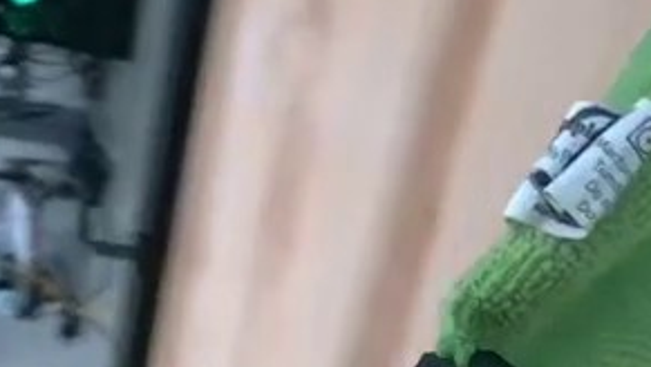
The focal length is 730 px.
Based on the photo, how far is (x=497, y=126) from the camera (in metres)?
0.27

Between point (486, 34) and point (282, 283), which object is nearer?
point (486, 34)

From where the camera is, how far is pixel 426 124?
0.977ft

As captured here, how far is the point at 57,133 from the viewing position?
313.6 cm

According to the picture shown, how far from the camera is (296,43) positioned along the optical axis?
1.253 feet

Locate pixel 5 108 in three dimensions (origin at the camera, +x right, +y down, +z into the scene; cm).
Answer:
(-128.7, -29.4, 309.7)

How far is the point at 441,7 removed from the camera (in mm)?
298

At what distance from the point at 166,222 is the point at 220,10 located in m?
0.14

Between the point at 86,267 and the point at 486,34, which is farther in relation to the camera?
the point at 86,267

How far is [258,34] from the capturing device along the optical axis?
0.41 metres

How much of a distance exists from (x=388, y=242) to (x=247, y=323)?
122 mm

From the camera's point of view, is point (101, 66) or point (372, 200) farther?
point (101, 66)

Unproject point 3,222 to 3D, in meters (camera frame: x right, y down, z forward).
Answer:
(-1.451, 0.187, 3.410)

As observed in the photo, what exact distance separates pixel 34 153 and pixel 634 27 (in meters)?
3.35

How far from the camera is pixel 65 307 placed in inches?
124.18

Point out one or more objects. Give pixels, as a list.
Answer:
- small white label (589, 171)

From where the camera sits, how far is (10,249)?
336.7 cm

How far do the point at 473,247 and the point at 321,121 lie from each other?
118 millimetres
